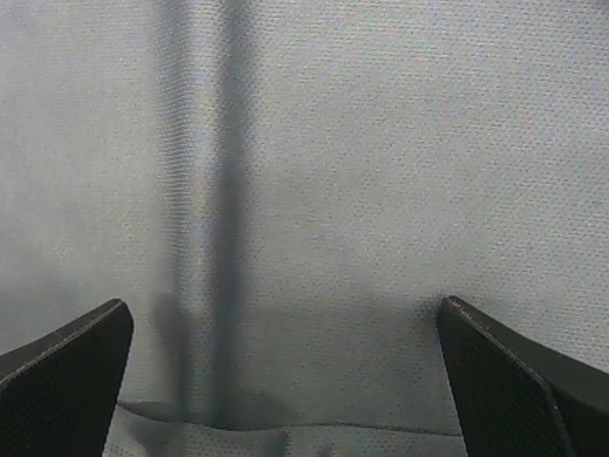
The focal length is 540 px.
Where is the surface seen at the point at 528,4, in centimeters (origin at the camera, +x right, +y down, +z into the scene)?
(6.0, -6.0, 14.6)

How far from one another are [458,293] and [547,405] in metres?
0.07

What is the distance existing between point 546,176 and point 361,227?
0.05 metres

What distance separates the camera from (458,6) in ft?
0.49

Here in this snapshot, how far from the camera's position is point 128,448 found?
166 mm

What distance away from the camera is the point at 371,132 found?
0.500 ft

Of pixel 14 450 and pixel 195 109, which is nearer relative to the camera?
pixel 14 450

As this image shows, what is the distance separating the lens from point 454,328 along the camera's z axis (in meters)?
0.14

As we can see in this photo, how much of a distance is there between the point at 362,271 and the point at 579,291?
0.195ft

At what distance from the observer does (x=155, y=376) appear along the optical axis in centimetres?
16.3

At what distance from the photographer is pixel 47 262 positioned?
16.6cm

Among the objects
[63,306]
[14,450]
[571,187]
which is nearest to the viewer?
[14,450]

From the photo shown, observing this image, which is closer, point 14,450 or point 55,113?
point 14,450

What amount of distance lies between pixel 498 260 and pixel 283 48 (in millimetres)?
85

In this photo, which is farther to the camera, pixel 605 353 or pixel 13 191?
pixel 13 191

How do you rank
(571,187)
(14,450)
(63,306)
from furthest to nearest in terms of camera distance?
(63,306) → (571,187) → (14,450)

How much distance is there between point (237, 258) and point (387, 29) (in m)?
0.08

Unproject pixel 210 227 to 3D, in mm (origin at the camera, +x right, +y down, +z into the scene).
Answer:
(-28, 0, 158)

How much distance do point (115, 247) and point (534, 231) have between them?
0.398 ft

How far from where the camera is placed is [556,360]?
0.320 ft

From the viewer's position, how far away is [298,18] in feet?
0.51

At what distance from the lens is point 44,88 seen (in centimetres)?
16.5

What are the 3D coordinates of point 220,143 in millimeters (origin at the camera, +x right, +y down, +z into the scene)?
(-25, -25, 158)
